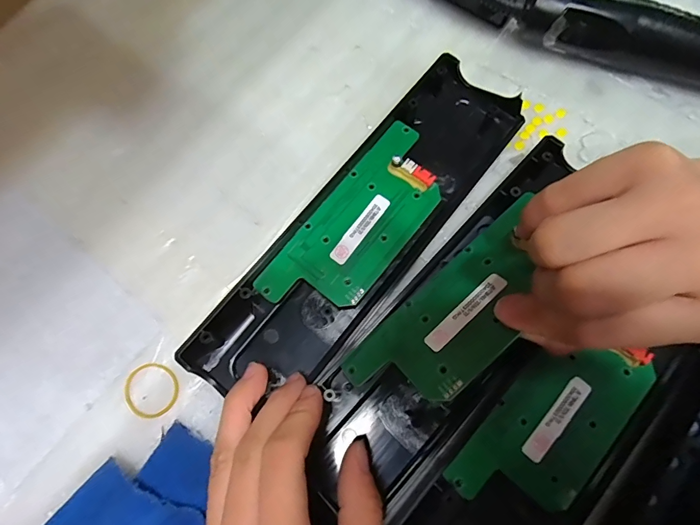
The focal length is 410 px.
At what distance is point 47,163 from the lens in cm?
27.1

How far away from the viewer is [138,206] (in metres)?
0.265

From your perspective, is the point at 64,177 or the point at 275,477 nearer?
the point at 275,477

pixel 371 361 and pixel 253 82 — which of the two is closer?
pixel 371 361

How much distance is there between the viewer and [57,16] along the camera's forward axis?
1.004 ft

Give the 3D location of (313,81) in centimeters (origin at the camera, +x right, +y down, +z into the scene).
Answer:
(-2.6, -12.6, 28.4)

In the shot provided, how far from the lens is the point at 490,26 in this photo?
0.287 m

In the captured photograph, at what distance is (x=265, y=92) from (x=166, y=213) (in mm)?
107

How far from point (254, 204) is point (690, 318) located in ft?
0.729

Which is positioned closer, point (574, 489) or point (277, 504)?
point (277, 504)

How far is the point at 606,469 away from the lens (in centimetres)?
20.6

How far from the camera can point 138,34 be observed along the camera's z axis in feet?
0.974

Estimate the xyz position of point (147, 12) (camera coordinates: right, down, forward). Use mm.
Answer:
(-151, -186, 302)

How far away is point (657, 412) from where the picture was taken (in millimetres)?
211

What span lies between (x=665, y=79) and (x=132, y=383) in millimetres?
384

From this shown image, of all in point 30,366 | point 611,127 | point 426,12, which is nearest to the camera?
point 30,366

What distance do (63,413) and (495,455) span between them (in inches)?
9.15

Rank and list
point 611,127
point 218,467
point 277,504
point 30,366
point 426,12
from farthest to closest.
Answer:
point 426,12 > point 611,127 > point 30,366 > point 218,467 > point 277,504

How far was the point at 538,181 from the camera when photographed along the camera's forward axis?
25.4 centimetres

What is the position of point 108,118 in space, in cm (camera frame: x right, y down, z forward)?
(-16.7, -10.0, 28.2)

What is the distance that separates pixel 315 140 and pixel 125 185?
0.129 meters

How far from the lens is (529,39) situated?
0.277 m
